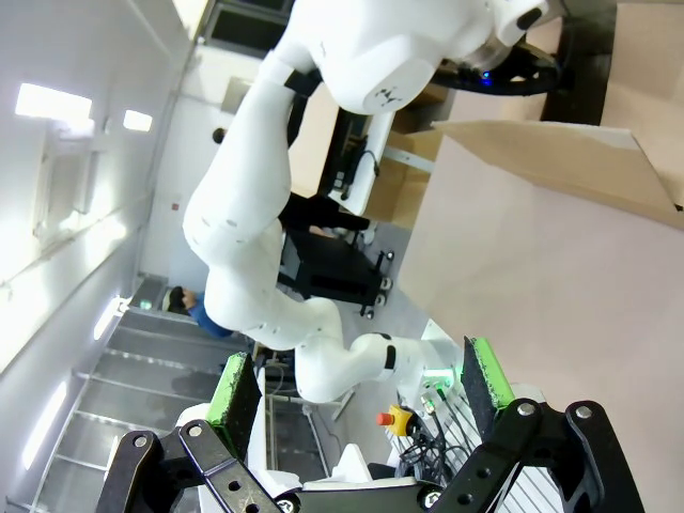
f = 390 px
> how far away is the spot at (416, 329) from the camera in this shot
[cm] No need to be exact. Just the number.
241
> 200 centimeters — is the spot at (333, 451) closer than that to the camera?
No
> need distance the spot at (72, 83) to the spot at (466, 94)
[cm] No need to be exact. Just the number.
256
